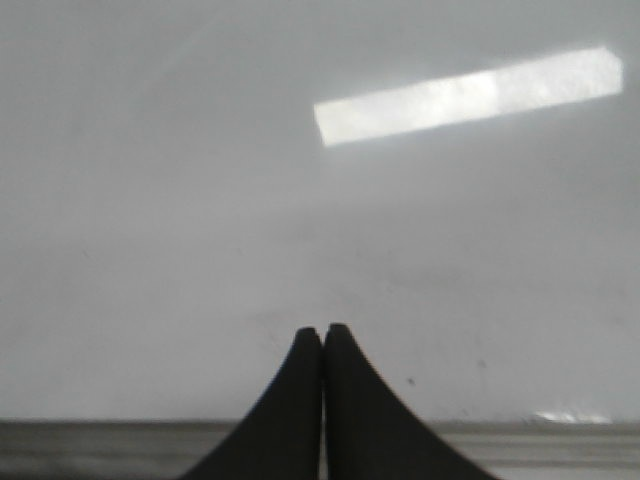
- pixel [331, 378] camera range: 3 inches.
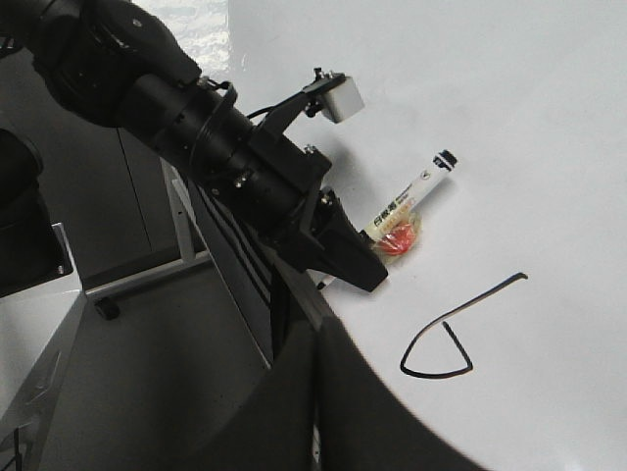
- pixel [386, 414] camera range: 3 inches.
